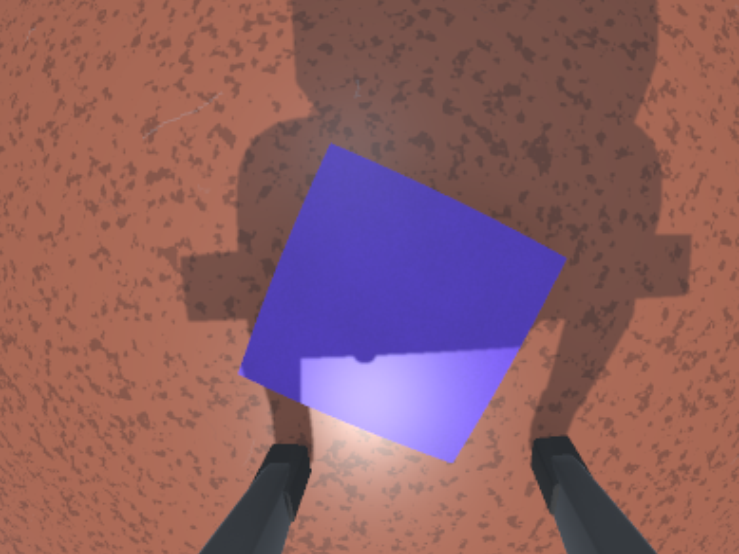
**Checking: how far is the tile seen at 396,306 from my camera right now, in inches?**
about 3.6 in

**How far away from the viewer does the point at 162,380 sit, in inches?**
about 4.2 in

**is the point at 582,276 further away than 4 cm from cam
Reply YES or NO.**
YES

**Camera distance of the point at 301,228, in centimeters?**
about 9.0 cm

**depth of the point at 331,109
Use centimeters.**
about 9.2 cm

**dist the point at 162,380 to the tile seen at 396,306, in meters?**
about 0.067 m

